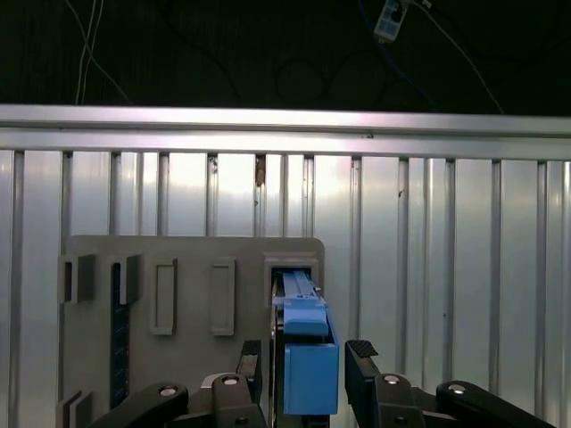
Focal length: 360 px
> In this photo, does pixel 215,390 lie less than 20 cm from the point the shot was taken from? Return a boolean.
true
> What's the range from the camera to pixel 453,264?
29.9 cm
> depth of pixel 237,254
28.3 cm
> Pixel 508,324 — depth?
29.8 cm
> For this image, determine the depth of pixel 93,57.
113.6 cm
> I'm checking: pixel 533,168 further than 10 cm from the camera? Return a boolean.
true
